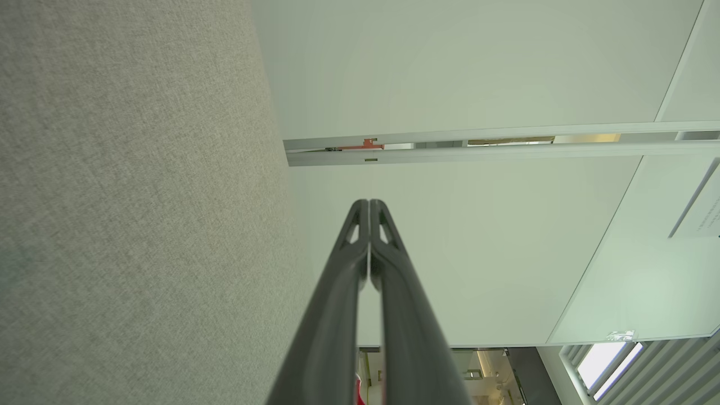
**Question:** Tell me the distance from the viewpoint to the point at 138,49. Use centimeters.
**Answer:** 16 cm

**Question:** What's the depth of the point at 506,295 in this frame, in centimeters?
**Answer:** 102 cm

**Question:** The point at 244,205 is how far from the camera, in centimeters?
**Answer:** 28 cm

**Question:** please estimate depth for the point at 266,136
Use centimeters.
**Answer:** 35 cm

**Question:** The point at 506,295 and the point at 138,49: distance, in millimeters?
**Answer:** 1188 mm

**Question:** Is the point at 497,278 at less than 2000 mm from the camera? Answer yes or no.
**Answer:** Yes

